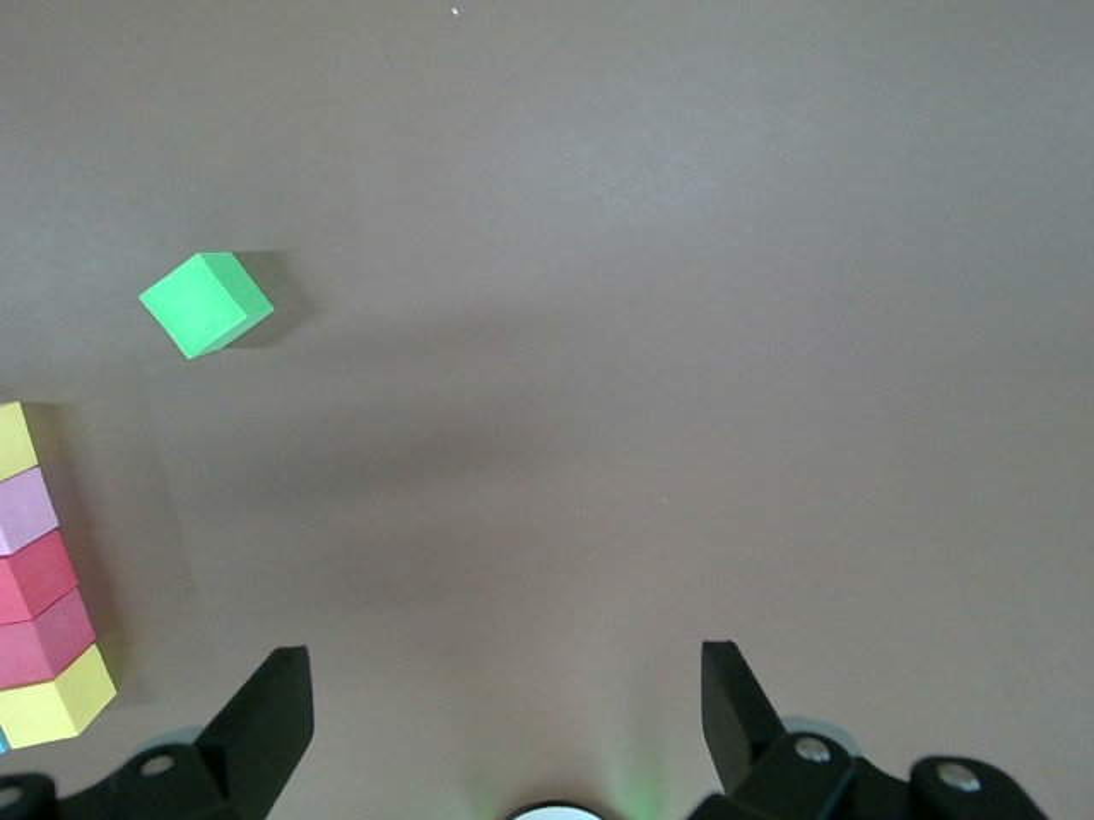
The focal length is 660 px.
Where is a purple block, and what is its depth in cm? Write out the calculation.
Location: (28, 516)
Endpoints: (8, 479), (30, 542)
Size in pixels = √((30 − 8)² + (542 − 479)²) = 67 px
Actual size ≈ 6.0 cm
Distance = focal length × actual size / size in pixels = 660 × 6.0 / 67 = 59.1 cm
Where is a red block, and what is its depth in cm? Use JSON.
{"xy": [36, 576], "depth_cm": 58.8}
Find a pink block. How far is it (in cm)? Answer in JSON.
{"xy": [40, 648], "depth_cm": 58.6}
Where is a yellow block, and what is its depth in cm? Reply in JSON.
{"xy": [55, 709], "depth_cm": 60.3}
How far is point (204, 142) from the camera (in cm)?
53.7
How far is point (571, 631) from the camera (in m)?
0.661
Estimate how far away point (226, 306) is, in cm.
51.3
